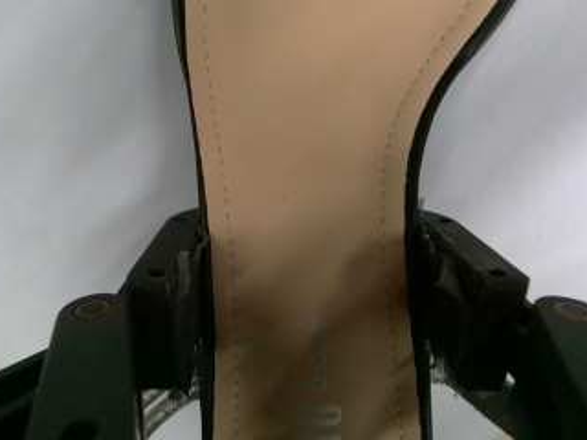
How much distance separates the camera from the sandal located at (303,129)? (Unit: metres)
About 0.086 m.
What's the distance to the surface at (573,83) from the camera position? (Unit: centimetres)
About 11.6 cm.
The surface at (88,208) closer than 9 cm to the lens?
No.
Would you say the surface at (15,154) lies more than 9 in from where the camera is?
No.
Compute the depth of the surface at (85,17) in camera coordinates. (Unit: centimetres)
About 10.3 cm.
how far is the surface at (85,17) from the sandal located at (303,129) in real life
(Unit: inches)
About 2.7 in.
